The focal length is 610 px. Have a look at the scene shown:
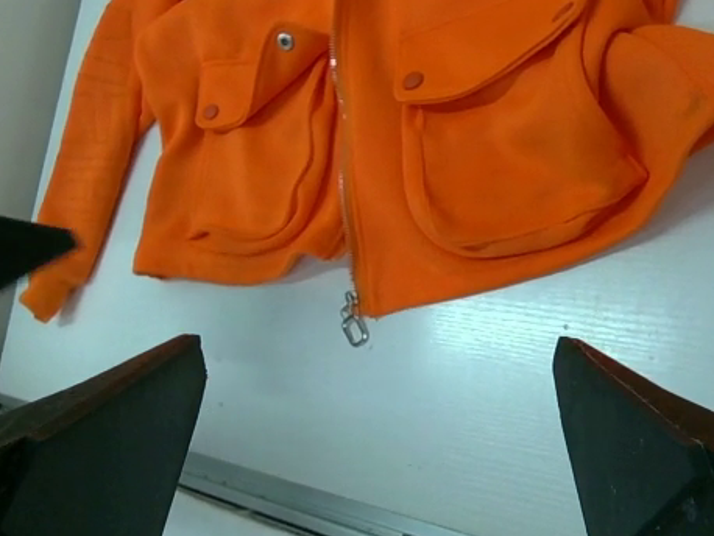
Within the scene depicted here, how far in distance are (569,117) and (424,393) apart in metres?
0.201

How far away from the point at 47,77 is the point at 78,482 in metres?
0.918

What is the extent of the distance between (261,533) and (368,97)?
0.344 meters

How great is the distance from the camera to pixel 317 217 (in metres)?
0.494

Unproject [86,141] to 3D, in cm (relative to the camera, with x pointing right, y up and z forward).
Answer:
(-29.2, 13.8, 68.2)

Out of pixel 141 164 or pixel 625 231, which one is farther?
pixel 141 164

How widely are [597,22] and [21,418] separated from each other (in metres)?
0.344

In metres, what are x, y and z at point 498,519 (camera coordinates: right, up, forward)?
(0.087, -0.155, 0.369)

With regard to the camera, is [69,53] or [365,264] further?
[69,53]

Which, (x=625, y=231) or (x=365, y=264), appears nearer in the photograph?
(x=625, y=231)

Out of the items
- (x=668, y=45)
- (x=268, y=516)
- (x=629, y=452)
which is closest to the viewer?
(x=629, y=452)

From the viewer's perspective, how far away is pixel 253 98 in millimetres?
542

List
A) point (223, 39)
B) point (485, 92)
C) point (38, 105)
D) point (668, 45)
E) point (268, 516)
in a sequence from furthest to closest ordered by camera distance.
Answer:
point (38, 105)
point (223, 39)
point (268, 516)
point (485, 92)
point (668, 45)

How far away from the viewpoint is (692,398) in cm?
31.7

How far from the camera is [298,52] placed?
0.518 m

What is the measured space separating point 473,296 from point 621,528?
0.310 meters

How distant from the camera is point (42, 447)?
0.086m

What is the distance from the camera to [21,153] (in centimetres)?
84.8

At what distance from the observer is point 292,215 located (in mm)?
503

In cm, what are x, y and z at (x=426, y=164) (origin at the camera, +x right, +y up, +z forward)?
(5.0, 7.4, 43.9)

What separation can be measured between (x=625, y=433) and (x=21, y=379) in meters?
0.777

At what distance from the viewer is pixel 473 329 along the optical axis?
403 millimetres

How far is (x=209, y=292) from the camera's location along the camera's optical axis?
0.567 metres
